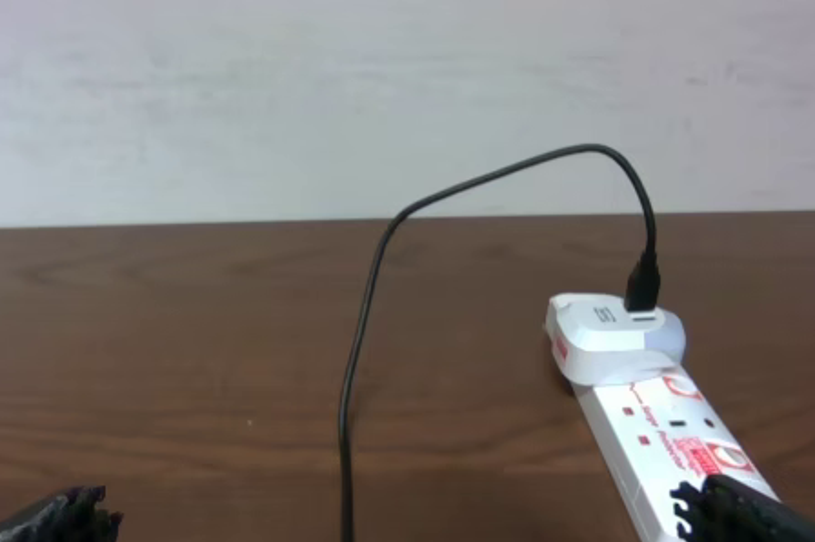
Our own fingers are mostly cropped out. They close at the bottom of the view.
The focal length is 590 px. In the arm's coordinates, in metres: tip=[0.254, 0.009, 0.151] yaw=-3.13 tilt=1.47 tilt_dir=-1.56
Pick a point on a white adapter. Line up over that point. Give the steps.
White adapter: pixel (604, 333)
Where the gripper would land: below the image
Gap right in the image ≈ 0.115 m
Gap up in the image ≈ 0.208 m
Image right, in the arm's axes = (cos(yaw), sin(yaw)) = (cos(-3.13), sin(-3.13)) = (-1.000, -0.012)
Image up, in the arm's axes = (-sin(yaw), cos(yaw)) = (0.012, -1.000)
Move = gap right × image right + gap up × image up = 0.115 × (-1.000, -0.012) + 0.208 × (0.012, -1.000) = (-0.113, -0.209) m
Target = tip + move = (0.254, 0.009) + (-0.113, -0.209) = (0.141, -0.200) m
Distance to move = √((-0.113)² + (-0.209)²) = 0.238 m
Already lined up (within 0.02 m)? 0.238 ≥ 0.02, so no
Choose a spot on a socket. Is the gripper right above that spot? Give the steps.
Socket: pixel (661, 444)
Where the gripper would land: below the image
Gap right in the image ≈ 0.131 m
Gap up in the image ≈ 0.154 m
Image right, in the arm's axes = (cos(yaw), sin(yaw)) = (cos(-3.13), sin(-3.13)) = (-1.000, -0.012)
Image up, in the arm's axes = (-sin(yaw), cos(yaw)) = (0.012, -1.000)
Move = gap right × image right + gap up × image up = 0.131 × (-1.000, -0.012) + 0.154 × (0.012, -1.000) = (-0.129, -0.156) m
Target = tip + move = (0.254, 0.009) + (-0.129, -0.156) = (0.125, -0.147) m
Distance to move = √((-0.129)² + (-0.156)²) = 0.202 m
Lined up (within 0.02 m)? 0.202 ≥ 0.02, so no
